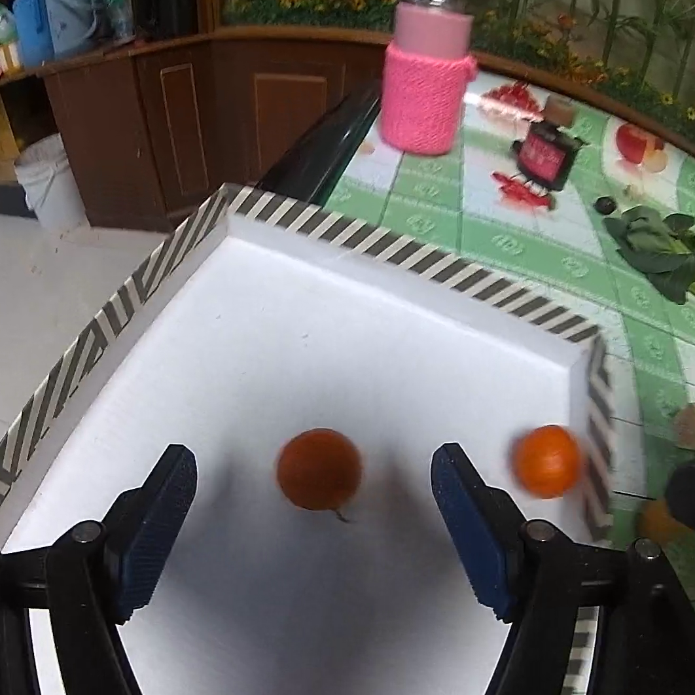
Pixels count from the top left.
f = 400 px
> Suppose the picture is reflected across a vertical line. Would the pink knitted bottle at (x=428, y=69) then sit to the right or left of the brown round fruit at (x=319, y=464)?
left
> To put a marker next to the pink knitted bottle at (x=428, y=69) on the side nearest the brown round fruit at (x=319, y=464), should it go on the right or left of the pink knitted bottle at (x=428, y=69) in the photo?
left
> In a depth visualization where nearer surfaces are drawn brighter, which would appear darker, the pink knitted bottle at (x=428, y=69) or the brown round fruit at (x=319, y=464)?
the pink knitted bottle
